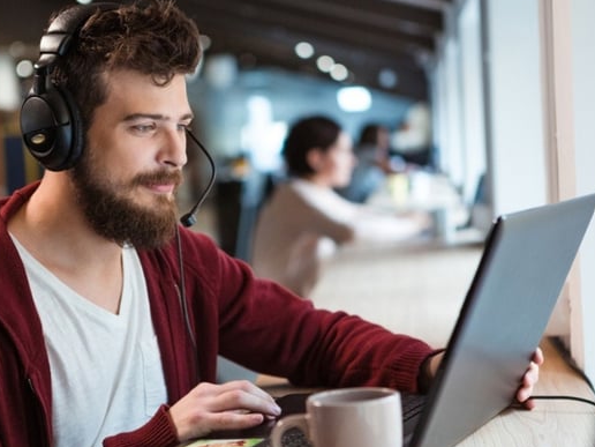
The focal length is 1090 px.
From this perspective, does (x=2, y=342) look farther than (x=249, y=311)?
No

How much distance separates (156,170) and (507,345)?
24.3 inches

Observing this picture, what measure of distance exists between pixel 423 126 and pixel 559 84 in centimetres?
1821

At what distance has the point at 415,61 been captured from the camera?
60.4 ft

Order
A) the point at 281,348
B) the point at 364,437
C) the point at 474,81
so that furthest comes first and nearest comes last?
the point at 474,81, the point at 281,348, the point at 364,437

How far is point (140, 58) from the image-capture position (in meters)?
1.57

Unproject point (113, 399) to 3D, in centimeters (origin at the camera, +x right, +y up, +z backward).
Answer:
(-28, -26, -163)

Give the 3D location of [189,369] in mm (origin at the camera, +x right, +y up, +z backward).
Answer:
(-178, -240, -1802)

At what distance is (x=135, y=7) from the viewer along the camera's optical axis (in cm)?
164

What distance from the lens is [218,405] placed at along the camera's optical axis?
130 centimetres

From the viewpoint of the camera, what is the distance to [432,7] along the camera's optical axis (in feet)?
31.0

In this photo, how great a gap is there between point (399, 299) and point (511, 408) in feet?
4.98

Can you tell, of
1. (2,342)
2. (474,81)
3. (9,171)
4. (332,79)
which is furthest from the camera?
(332,79)

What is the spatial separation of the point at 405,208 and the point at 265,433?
5.52m

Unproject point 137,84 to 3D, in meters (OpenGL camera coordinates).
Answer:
(-0.23, 0.20, -1.58)

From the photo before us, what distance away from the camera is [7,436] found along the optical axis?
4.54ft

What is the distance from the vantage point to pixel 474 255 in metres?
4.17

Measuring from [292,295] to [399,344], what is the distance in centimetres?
32

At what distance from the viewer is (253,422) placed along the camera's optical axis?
1307 millimetres

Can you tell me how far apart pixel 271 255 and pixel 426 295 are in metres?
1.58

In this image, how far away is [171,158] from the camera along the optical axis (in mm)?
1581

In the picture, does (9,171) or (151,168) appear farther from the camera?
(9,171)

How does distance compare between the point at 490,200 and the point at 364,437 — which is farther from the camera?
the point at 490,200
